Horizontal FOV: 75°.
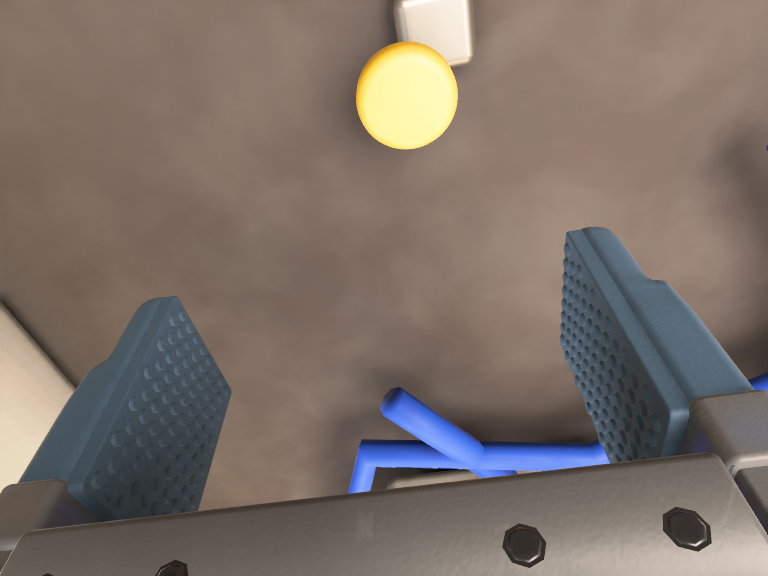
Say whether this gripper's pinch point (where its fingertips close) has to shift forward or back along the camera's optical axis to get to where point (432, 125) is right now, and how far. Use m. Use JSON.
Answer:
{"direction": "forward", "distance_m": 0.027}

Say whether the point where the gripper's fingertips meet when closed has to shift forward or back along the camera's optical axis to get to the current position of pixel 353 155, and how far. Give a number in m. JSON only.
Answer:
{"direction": "forward", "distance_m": 0.068}

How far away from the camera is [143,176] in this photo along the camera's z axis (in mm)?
203

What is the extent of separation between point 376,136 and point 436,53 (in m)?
0.03

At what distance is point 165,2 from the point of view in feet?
0.54

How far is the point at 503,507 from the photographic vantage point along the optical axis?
0.06 meters

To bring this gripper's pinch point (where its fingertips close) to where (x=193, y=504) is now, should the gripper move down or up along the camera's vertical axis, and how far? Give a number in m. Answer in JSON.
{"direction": "down", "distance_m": 0.042}

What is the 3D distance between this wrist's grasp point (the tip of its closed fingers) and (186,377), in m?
0.05

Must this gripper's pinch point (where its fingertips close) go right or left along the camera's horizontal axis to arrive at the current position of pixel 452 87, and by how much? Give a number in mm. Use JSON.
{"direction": "right", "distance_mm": 22}

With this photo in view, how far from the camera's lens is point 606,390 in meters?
0.10

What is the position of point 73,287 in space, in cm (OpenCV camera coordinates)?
(-14.9, 0.0, 23.8)

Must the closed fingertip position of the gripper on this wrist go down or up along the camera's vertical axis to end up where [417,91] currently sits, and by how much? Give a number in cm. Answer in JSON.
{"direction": "up", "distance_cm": 6.8}

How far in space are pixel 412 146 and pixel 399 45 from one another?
1.19 inches

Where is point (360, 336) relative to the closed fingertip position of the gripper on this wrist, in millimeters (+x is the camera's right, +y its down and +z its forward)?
(-11, 17, 130)

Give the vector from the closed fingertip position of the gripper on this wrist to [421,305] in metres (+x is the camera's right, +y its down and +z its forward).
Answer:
(0.020, 0.000, 0.117)

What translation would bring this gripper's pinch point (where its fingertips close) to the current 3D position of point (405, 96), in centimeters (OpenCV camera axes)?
(0.8, -6.7, 2.1)

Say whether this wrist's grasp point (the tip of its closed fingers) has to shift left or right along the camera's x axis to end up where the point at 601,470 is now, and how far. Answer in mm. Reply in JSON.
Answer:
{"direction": "right", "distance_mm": 29}

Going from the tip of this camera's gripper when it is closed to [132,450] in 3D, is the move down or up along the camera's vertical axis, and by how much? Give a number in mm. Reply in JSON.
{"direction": "down", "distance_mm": 23}

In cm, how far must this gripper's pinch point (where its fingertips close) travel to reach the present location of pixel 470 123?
10.1

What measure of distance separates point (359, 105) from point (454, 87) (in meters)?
0.03
